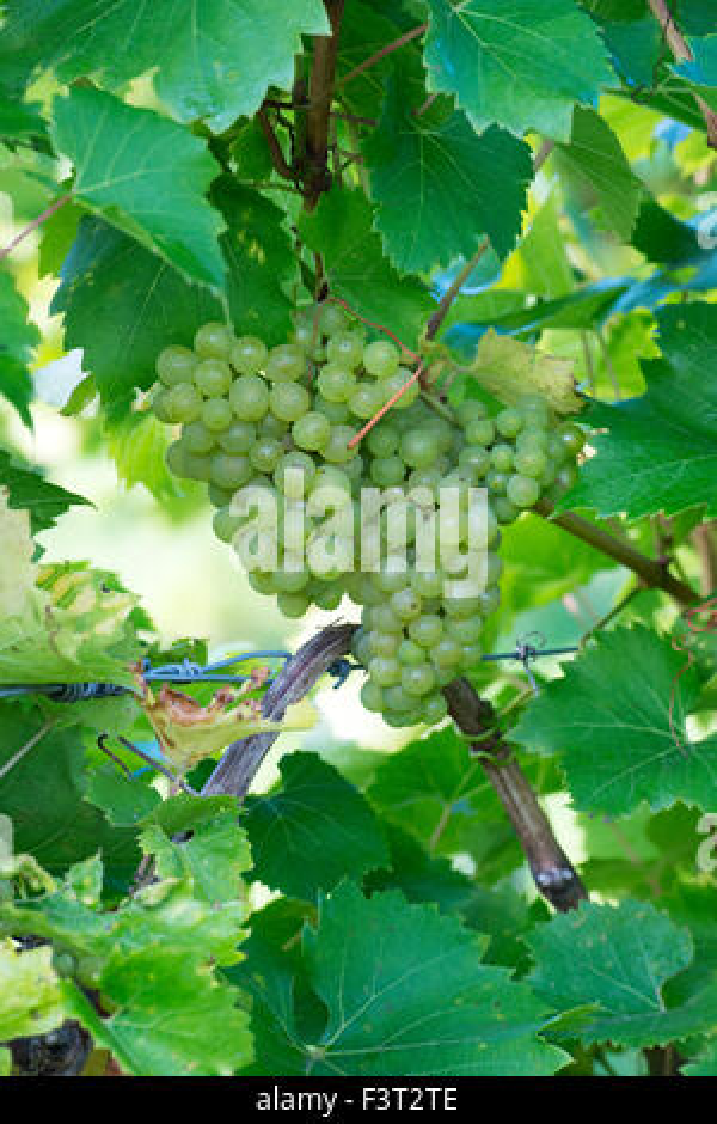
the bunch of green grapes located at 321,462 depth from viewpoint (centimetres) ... 77
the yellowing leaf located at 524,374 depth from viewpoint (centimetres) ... 80
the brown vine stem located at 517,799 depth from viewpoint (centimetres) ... 89
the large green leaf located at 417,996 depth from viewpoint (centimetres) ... 73
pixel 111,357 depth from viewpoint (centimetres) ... 79
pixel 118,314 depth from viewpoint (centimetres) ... 78
